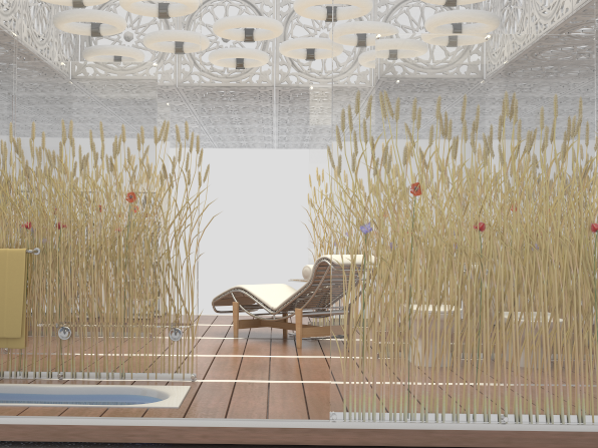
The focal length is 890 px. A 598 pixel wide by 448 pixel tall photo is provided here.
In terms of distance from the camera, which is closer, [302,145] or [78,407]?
[78,407]

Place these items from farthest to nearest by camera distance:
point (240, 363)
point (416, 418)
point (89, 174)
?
point (240, 363) > point (89, 174) > point (416, 418)

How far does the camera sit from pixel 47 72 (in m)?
5.85

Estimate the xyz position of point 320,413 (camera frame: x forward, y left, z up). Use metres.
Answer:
(4.86, -0.12, -1.03)

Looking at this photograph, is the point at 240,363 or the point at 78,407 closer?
the point at 78,407

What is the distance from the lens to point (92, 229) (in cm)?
584

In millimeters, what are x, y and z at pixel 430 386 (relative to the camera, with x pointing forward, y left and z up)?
(4631, -677, -835)

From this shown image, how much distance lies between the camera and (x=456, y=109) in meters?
4.66

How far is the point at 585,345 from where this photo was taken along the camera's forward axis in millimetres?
4656

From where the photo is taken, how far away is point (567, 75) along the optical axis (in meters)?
4.67

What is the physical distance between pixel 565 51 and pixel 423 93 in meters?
0.77

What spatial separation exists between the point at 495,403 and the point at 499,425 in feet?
0.40

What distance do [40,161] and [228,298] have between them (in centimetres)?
329

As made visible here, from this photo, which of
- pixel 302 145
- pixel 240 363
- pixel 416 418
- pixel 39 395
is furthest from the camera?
pixel 302 145

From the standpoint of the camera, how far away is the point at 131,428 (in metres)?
4.61

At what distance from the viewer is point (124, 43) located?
19.2 ft

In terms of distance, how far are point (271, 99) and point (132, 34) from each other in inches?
239

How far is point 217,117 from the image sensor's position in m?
13.6

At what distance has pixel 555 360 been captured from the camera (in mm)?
4650

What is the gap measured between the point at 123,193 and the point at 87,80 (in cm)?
80

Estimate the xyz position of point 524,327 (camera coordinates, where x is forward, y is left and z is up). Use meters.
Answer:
(4.65, -1.16, -0.53)

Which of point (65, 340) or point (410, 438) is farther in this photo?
point (65, 340)

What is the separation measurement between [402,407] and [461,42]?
1918 mm
